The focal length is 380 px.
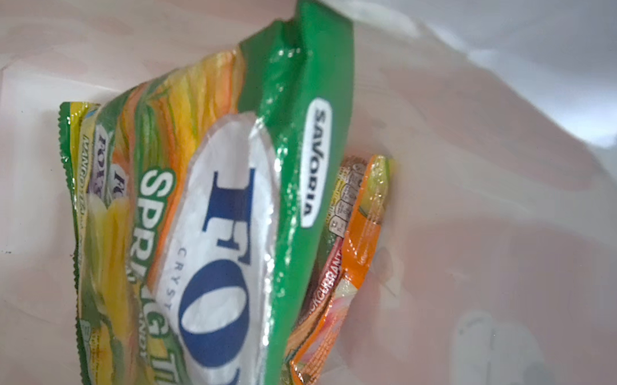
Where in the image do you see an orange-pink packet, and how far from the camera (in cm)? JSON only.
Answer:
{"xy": [342, 273], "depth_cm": 20.7}

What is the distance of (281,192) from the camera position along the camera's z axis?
0.230ft

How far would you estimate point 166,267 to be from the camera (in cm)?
8.1

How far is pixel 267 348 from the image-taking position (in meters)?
0.071

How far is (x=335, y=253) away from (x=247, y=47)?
147 mm

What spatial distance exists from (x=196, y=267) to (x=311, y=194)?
0.091ft

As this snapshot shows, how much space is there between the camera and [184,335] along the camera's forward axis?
0.077 m

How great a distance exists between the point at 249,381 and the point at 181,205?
0.036m

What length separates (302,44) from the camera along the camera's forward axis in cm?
6.6

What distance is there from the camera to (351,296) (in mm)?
215

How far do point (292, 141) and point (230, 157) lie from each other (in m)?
0.013

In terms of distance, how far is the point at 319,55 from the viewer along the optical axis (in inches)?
2.64

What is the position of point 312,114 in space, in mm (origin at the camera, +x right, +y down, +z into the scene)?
(0, -13, 70)

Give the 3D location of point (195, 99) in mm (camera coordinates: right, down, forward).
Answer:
(-24, -18, 78)

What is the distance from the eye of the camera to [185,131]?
0.080m
